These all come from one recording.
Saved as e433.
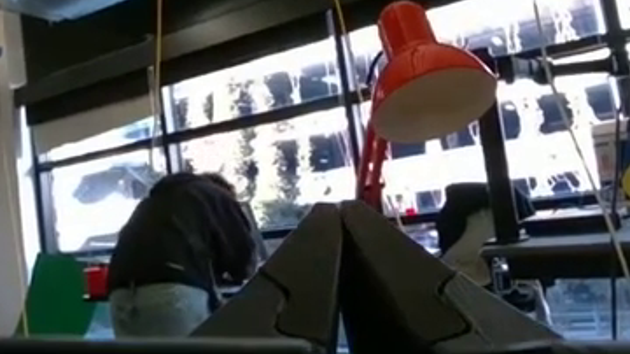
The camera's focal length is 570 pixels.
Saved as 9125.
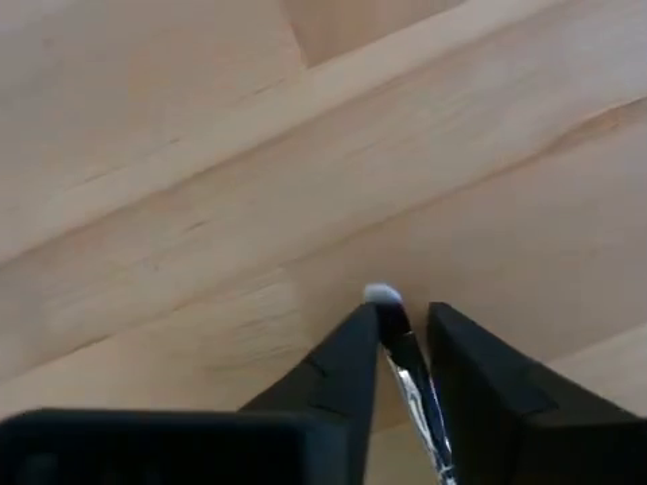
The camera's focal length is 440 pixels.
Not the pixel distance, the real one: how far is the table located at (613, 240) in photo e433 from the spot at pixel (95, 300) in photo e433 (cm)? They're about 238 centimeters apart.
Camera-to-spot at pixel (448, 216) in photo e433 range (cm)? 327 centimeters, roughly.
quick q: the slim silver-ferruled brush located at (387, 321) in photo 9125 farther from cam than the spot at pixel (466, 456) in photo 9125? yep
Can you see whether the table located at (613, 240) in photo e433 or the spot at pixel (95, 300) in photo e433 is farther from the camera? My answer is the spot at pixel (95, 300) in photo e433.
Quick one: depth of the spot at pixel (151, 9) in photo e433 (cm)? Maybe 396 centimeters.
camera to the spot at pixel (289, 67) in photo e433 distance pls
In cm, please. Close to 364 centimeters.
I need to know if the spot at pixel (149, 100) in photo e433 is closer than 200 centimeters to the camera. nope
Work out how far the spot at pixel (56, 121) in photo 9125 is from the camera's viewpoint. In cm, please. The camera is 12 centimeters from the spot at pixel (56, 121) in photo 9125.
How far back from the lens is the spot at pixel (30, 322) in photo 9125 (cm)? The spot at pixel (30, 322) in photo 9125 sits about 12 centimeters away.
